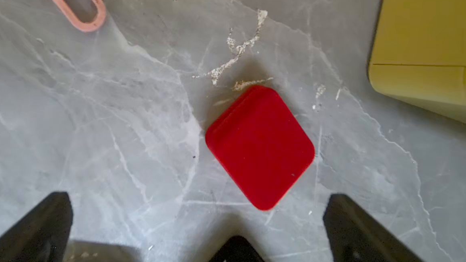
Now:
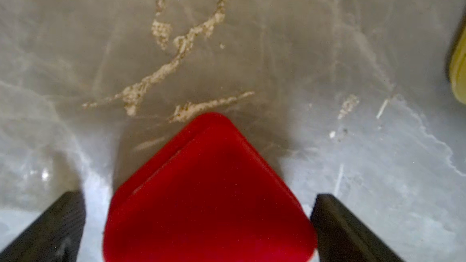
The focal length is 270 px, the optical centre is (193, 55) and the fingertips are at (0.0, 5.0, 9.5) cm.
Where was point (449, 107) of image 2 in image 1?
[372, 97]
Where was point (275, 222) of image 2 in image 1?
[296, 139]
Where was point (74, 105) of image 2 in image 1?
[188, 76]
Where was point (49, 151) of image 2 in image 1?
[173, 101]
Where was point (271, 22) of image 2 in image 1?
[280, 42]
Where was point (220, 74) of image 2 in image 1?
[257, 66]
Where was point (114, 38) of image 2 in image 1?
[210, 44]
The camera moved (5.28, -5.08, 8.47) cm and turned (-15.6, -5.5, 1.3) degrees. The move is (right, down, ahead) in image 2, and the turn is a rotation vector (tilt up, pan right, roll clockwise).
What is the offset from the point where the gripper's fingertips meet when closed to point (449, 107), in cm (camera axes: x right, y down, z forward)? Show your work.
Same point in image 1: (372, 97)
Lens distortion: small
Corrected for the turn = (372, 97) rotated by (15.6, 5.5, -1.3) degrees = (411, 19)
Parallax in y = 19 − 107 = -88 px
Pixels from centre = 19 − 55 = -36 px
Depth = (focal length × move down − pixels from centre × move ahead) / parallax = (270 × (-5.08) − (-36) × 8.47) / (-88) = (-1371.6 − (-304.92)) / (-88) = -1066.68 / (-88) = 12.1 cm
Right of the camera ≈ 11.5 cm
Down from the camera ≈ 2.1 cm
From the fingertips = (right, down, depth) − fingertips = (11.5, 2.1, 12.1) − (0.0, 5.0, 9.5) = (11.5, -2.9, 2.6) cm
Would the fingertips close on that exact spot? no
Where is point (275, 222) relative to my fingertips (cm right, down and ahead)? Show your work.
Same point in image 1: (296, 139)
Lens distortion: small
Corrected for the turn = (296, 139) rotated by (15.6, 5.5, -1.3) degrees = (323, 62)
Parallax in y = 62 − 222 = -160 px
Pixels from centre = 62 − 55 = 7 px
Depth = (focal length × move down − pixels from centre × move ahead) / parallax = (270 × (-5.08) − 7 × 8.47) / (-160) = (-1371.6 − 59.29) / (-160) = -1430.89 / (-160) = 8.9 cm
Right of the camera ≈ 2.7 cm
Down from the camera ≈ 5.2 cm
From the fingertips = (right, down, depth) − fingertips = (2.7, 5.2, 8.9) − (0.0, 5.0, 9.5) = (2.7, 0.2, -0.6) cm
Would the fingertips close on that exact spot? maybe
